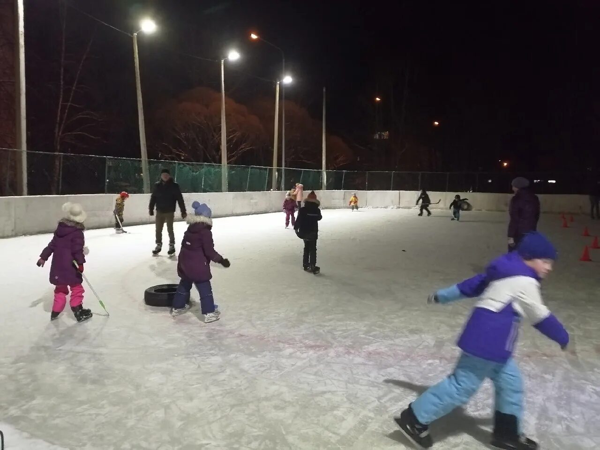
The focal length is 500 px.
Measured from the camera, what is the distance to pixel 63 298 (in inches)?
225

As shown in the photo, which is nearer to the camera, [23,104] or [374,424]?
[374,424]

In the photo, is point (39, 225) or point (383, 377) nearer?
point (383, 377)

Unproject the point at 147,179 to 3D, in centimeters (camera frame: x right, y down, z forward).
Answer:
(-545, -163, 1775)

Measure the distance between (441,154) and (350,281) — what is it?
44.6 meters

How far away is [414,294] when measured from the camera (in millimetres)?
7418

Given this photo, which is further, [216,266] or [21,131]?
[21,131]

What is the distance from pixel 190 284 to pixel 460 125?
47.1 metres

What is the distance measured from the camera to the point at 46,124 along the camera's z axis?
102 ft

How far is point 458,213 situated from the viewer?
833 inches

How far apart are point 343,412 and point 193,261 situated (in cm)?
270

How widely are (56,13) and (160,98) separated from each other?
11.8 m

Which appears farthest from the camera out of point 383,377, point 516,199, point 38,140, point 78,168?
point 38,140

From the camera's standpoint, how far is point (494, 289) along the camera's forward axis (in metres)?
2.90

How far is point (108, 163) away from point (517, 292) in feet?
52.2

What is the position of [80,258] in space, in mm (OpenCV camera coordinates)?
(-2436, 372, 5516)

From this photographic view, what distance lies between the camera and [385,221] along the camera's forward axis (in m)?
20.4

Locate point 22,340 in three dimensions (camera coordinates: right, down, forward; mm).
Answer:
(-2848, 1180, 5098)

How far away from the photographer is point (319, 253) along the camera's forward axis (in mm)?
11172

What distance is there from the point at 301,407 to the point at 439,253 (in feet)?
28.0

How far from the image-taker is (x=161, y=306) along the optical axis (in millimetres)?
6445

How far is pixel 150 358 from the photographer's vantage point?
4.65 meters

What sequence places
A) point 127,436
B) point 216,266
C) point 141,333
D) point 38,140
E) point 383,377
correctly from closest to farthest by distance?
point 127,436
point 383,377
point 141,333
point 216,266
point 38,140
